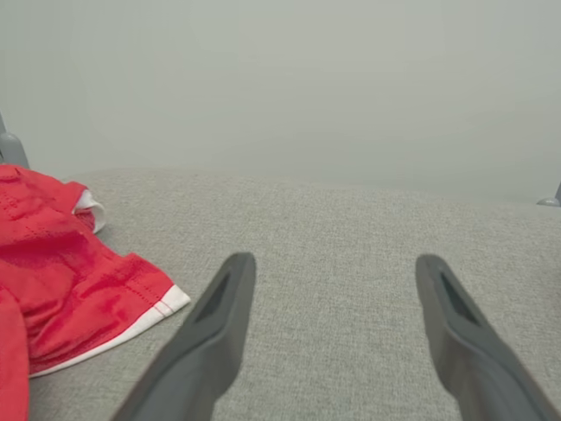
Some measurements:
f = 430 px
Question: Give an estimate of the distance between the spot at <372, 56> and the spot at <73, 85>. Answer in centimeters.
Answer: about 52.4 cm

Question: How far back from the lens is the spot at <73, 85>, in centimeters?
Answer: about 80.7 cm

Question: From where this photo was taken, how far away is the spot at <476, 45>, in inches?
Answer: about 23.0 in

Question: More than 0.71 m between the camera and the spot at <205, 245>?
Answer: no

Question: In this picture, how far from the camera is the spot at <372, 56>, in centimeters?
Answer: about 63.4 cm

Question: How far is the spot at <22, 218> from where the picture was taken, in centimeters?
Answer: about 25.9 cm

